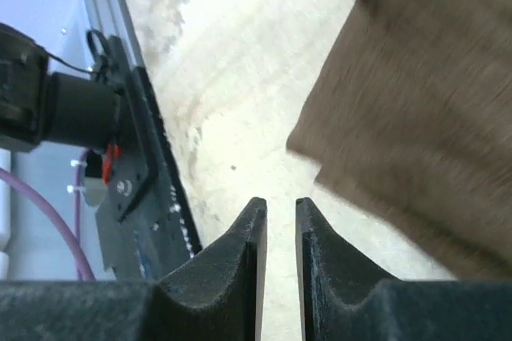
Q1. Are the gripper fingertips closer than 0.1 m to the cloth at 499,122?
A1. yes

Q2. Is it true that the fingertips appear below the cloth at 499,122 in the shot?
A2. yes

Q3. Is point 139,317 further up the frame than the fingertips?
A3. no

